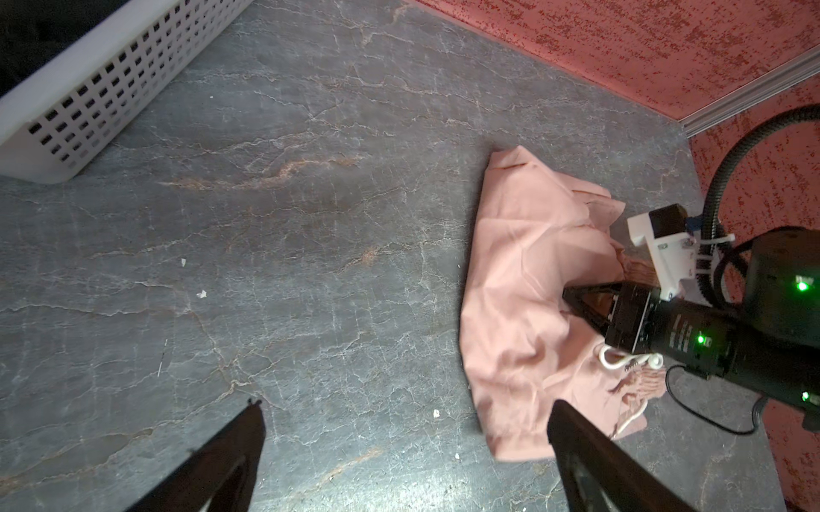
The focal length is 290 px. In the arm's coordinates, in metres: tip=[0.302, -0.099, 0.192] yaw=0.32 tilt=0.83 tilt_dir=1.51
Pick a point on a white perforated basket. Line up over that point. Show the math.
White perforated basket: pixel (66, 118)
Where the gripper would land: (326, 373)
Offset right in the picture ≈ -0.171 m
Offset up in the picture ≈ 0.145 m
Picture right, in the arm's axes = (cos(yaw), sin(yaw)) = (cos(0.32), sin(0.32)) = (0.949, 0.315)
Picture up, in the arm's axes = (-sin(yaw), cos(yaw)) = (-0.315, 0.949)
Move = offset right * picture right + offset up * picture up = -0.171 * (0.949, 0.315) + 0.145 * (-0.315, 0.949) = (-0.208, 0.084) m
Goal = tip + move = (0.302, -0.099) + (-0.208, 0.084) = (0.094, -0.015) m
Distance to move = sqrt((-0.208)^2 + 0.084^2) = 0.224 m
Lined up before the move (within 0.02 m)? 0.224 >= 0.02, so no
